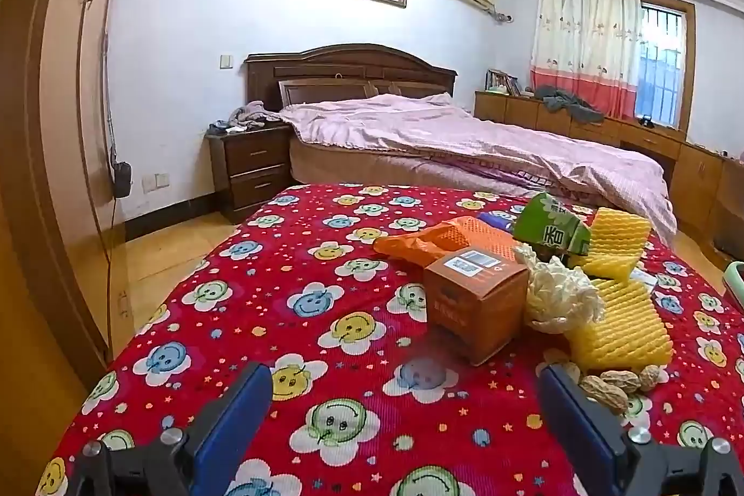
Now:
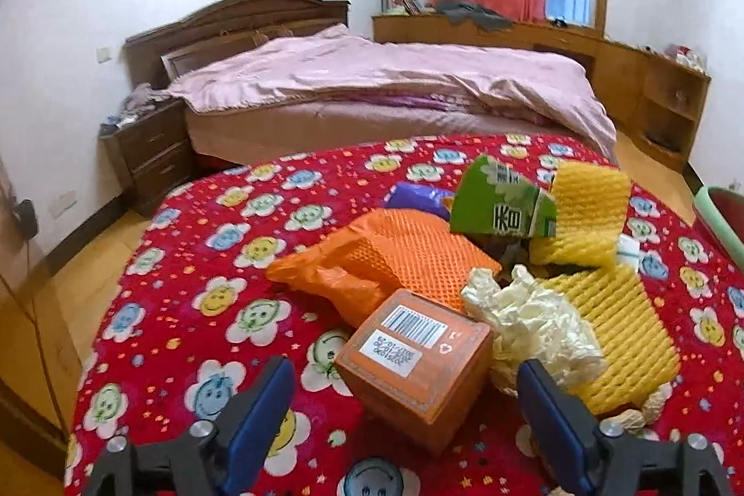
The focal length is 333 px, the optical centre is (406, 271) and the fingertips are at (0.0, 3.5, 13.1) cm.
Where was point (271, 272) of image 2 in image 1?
[377, 243]
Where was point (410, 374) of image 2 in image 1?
[474, 276]
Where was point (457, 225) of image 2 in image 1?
[518, 235]
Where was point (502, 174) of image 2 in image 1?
[554, 206]
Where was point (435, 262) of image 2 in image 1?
[500, 248]
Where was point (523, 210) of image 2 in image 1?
[566, 232]
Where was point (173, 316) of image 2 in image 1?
[289, 254]
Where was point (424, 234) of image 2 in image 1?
[494, 234]
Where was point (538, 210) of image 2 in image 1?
[577, 234]
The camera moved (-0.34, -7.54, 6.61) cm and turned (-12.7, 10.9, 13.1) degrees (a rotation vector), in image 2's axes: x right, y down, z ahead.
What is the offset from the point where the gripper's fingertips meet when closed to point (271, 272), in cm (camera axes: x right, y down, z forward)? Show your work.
Match in image 1: (377, 243)
Lens distortion: small
With the camera's turn undone = (377, 243) rotated by (12.7, -10.9, -13.1) degrees = (294, 180)
Disparity in y = 180 - 272 = -92 px
Pixels from centre = 180 - 271 = -91 px
Depth = (focal length · move down - pixels from centre · move ahead) / disparity = (333 · (-7.54) - (-91) · 6.61) / (-92) = (-2510.82 - (-601.51)) / (-92) = -1909.31 / (-92) = 20.8 cm
Right of the camera ≈ -8.9 cm
Down from the camera ≈ 0.1 cm
From the fingertips = (right, down, depth) - fingertips = (-8.9, 0.1, 20.8) - (0.0, 3.5, 13.1) = (-8.9, -3.4, 7.7) cm
Between the fingers? no
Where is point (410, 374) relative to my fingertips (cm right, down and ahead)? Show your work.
Match in image 1: (474, 276)
Lens distortion: small
With the camera's turn undone = (474, 276) rotated by (12.7, -10.9, -13.1) degrees = (402, 194)
Disparity in y = 194 - 374 = -180 px
Pixels from centre = 194 - 271 = -77 px
Depth = (focal length · move down - pixels from centre · move ahead) / disparity = (333 · (-7.54) - (-77) · 6.61) / (-180) = (-2510.82 - (-508.97)) / (-180) = -2001.85 / (-180) = 11.1 cm
Right of the camera ≈ 0.2 cm
Down from the camera ≈ 3.6 cm
From the fingertips = (right, down, depth) - fingertips = (0.2, 3.6, 11.1) - (0.0, 3.5, 13.1) = (0.2, 0.1, -2.0) cm
Between the fingers? yes
